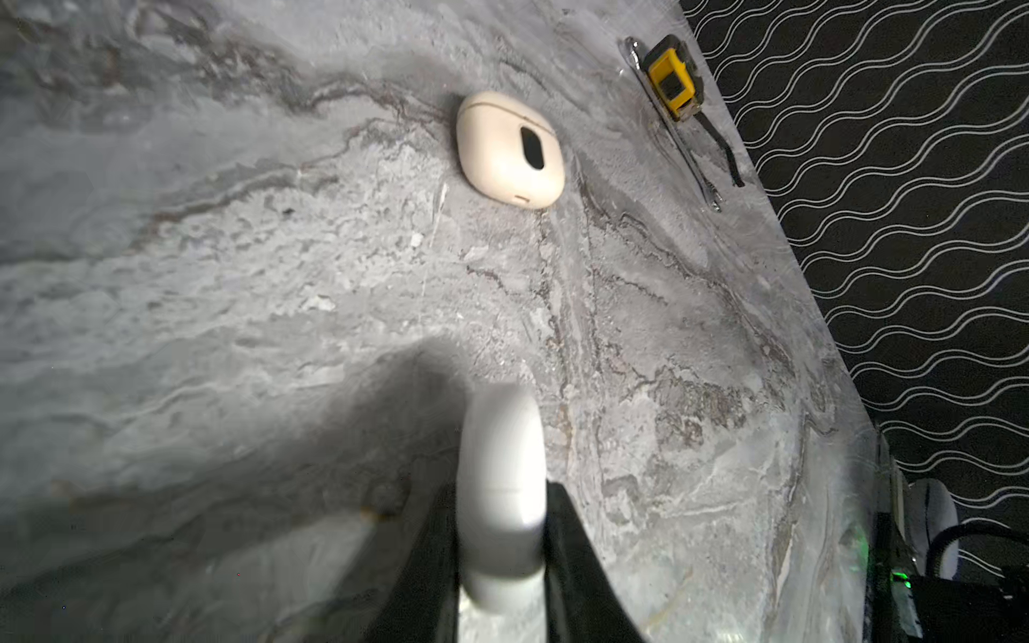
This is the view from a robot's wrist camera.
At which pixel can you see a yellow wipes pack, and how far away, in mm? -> I don't see the yellow wipes pack anywhere in the frame.
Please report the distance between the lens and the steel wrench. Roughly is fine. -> 367mm
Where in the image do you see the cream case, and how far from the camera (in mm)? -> (508, 151), 148mm
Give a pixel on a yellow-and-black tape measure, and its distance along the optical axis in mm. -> (670, 78), 347mm
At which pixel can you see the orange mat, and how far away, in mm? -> This photo doesn't show any orange mat.
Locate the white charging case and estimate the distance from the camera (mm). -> (500, 478), 76mm
